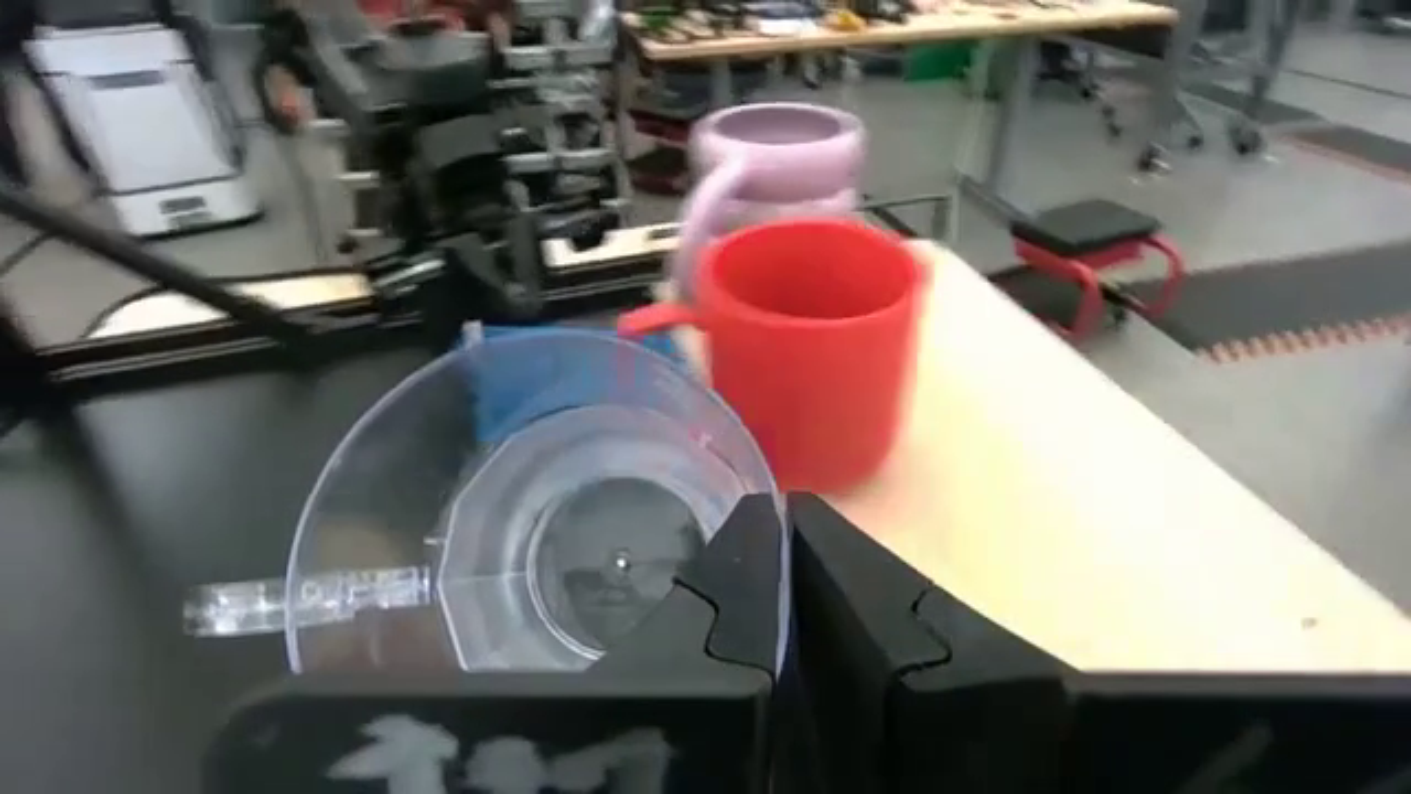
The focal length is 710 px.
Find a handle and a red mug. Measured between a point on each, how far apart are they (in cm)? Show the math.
Handle: pixel (702, 210), depth ~ 32.7 cm
Red mug: pixel (810, 283), depth ~ 30.7 cm
Difference in the image plane ~ 5.9 cm
Depth difference = 32.7 - 30.7 = 2.0 cm
Straight-line distance = sqrt(difference in the image plane**2 + depth difference**2) = sqrt(5.9**2 + 2.0**2) = 6.2 cm
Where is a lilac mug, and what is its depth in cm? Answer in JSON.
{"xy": [777, 151], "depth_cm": 33.7}
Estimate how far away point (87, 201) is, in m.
3.173
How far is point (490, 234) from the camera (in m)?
0.506
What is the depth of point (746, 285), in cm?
29.9
